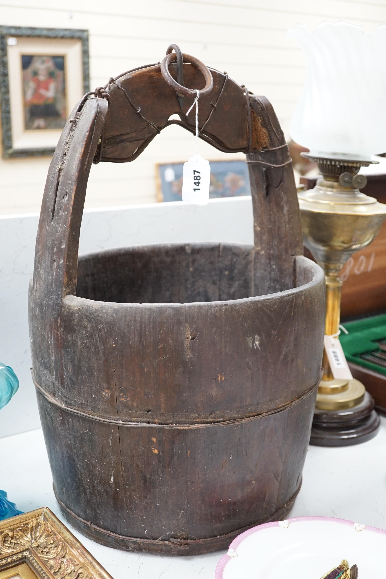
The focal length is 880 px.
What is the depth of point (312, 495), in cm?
105.2
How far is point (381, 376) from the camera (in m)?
1.258
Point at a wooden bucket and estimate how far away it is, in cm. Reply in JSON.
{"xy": [175, 339], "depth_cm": 84.5}
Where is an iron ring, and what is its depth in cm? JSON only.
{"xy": [185, 88], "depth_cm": 90.5}
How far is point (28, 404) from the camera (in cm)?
121.1
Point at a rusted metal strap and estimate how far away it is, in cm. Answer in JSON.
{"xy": [171, 426], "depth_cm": 86.5}
